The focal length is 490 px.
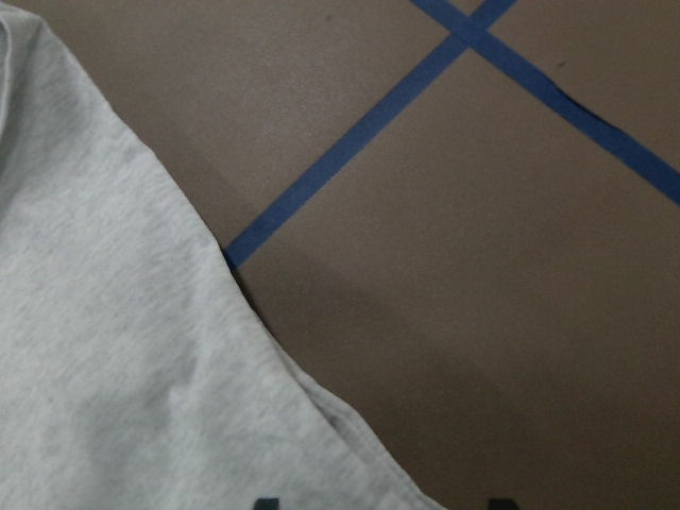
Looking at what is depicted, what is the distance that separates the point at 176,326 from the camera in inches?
7.60

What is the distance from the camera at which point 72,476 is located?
7.39 inches

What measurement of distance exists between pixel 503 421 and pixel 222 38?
7.85 inches

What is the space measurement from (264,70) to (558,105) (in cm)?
12.4

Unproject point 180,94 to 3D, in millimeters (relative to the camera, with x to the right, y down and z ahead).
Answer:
(-73, -72, 223)

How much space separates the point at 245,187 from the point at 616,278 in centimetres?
14.5

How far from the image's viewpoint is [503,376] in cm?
17.0

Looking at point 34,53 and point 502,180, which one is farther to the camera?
point 34,53

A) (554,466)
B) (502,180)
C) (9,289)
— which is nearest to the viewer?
(554,466)

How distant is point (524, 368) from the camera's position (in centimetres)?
16.9

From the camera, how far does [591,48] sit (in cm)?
19.2

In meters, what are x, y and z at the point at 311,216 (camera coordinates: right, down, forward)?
(-0.012, -0.015, 0.197)

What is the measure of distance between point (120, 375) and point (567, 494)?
0.165 meters

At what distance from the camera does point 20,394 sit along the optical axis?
0.654 ft

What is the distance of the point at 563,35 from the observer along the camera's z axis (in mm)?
196

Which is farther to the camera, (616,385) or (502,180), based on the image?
(502,180)

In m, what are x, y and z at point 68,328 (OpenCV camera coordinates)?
(-0.109, 0.030, 0.196)

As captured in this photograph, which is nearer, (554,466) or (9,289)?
(554,466)

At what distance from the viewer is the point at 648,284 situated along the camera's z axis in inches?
6.62

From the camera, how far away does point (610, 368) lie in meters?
0.164

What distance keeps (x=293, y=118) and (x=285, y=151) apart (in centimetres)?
1.5

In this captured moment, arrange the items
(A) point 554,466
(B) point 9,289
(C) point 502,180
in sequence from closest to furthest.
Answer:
(A) point 554,466 < (C) point 502,180 < (B) point 9,289

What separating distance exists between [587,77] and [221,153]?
150 mm
